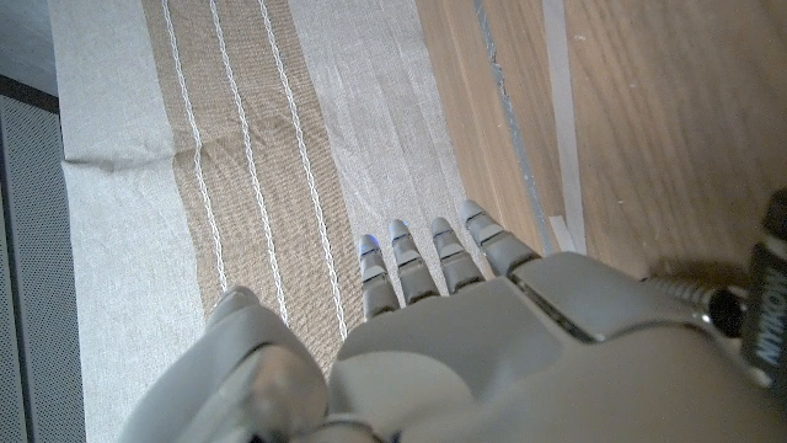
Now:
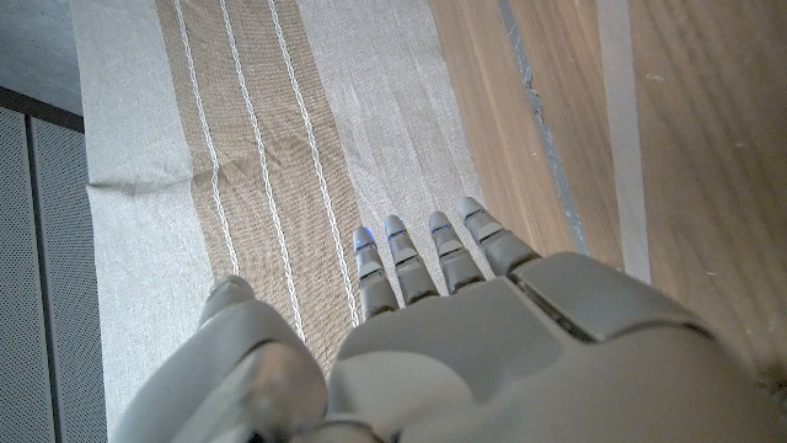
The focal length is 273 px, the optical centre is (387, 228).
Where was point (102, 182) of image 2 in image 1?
[79, 158]
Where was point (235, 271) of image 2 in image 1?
[217, 249]
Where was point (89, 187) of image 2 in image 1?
[64, 163]
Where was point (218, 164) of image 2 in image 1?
[201, 142]
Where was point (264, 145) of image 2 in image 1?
[248, 125]
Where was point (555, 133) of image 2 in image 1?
[514, 102]
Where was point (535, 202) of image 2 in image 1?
[501, 172]
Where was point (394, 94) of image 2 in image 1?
[377, 78]
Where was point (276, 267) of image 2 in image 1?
[258, 244]
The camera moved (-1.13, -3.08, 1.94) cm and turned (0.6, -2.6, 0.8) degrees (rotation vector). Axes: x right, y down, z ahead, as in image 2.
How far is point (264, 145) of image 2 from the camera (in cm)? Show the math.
Same point in image 1: (248, 125)
Lens distortion: small, but non-square pixels can throw off triangulation
Depth by eye ≈ 56.5 cm
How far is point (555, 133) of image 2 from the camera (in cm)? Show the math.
Same point in image 1: (514, 102)
Lens distortion: small, but non-square pixels can throw off triangulation
Depth by eye ≈ 21.0 cm
